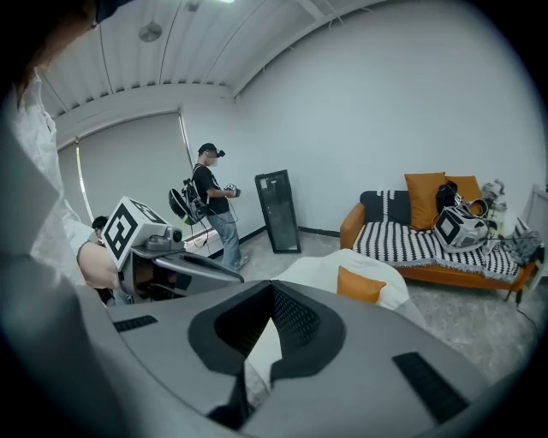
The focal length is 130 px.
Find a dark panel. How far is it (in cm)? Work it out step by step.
Location: (278, 209)
Opposite edges: (264, 217), (293, 210)
Span in the image = √((293 - 264)² + (217 - 210)²) = 30 px
Real span ≈ 37.2 cm
Distance from the camera = focal length · real span / span in the image = 130 · 37.2 / 30 = 161.2 cm
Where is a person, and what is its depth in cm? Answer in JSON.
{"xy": [214, 209], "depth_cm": 131.3}
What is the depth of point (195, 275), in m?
0.122
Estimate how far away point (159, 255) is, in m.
0.121
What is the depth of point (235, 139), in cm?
203.2
